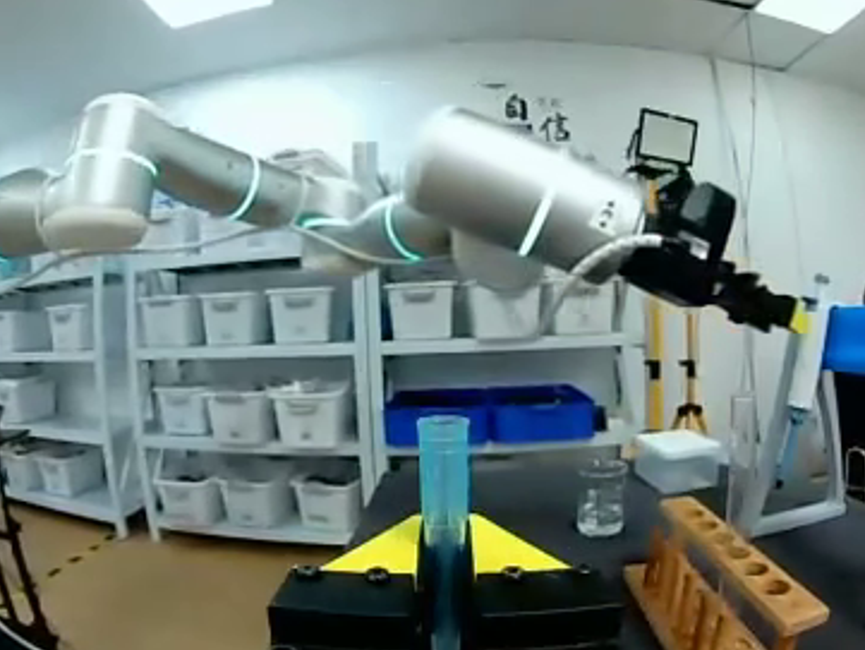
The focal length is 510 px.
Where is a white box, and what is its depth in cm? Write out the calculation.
Position in the image: (420, 303)
Edges: (389, 310), (451, 310)
Apparent size = 451 - 389 = 62 px
Physical size ~ 25.6 cm
Distance = focal length * physical size / apparent size = 510 * 25.6 / 62 = 210.6 cm
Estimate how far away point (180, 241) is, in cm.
210.5
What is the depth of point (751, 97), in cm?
248.0
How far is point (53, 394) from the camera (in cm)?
249.3
